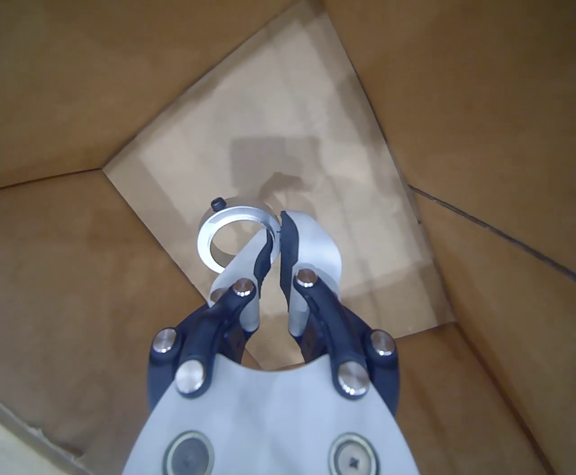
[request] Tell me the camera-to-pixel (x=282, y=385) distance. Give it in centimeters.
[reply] 5.7
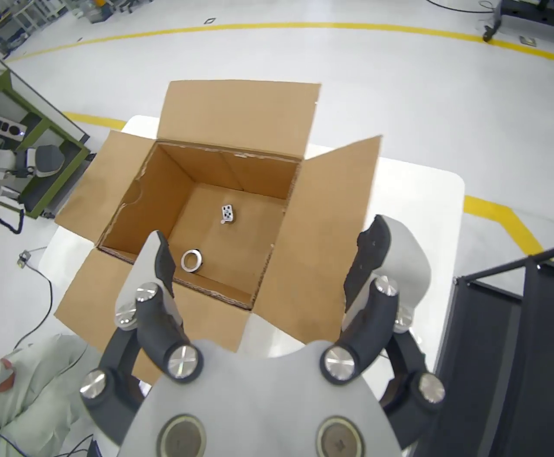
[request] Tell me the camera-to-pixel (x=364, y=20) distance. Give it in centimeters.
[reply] 167.8
